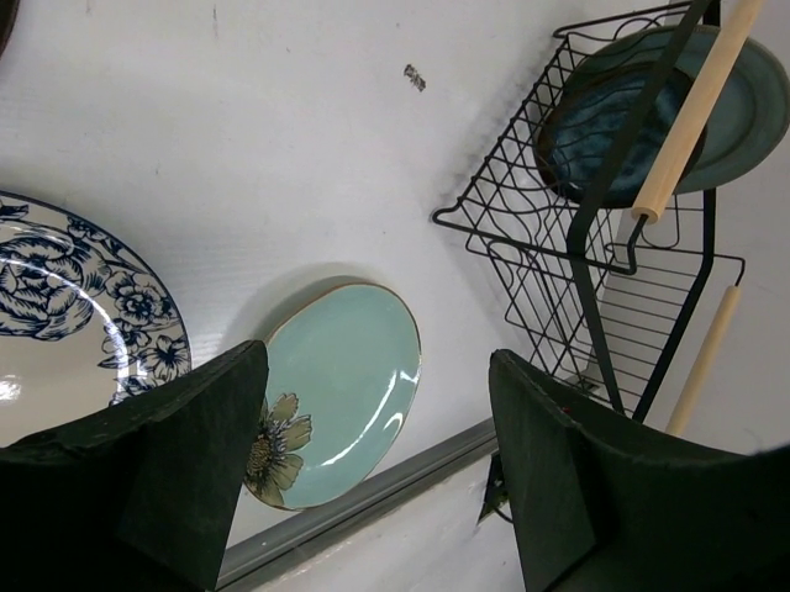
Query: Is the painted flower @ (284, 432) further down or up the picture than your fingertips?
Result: The painted flower @ (284, 432) is further down in the picture.
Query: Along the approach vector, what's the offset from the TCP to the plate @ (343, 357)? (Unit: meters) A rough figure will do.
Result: About 0.14 m.
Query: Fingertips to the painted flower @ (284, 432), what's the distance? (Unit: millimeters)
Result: I'd put it at 267 mm.
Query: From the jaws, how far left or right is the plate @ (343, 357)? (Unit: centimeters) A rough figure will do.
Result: Close to 4 cm left.
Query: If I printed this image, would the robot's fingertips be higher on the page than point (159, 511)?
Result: Yes.
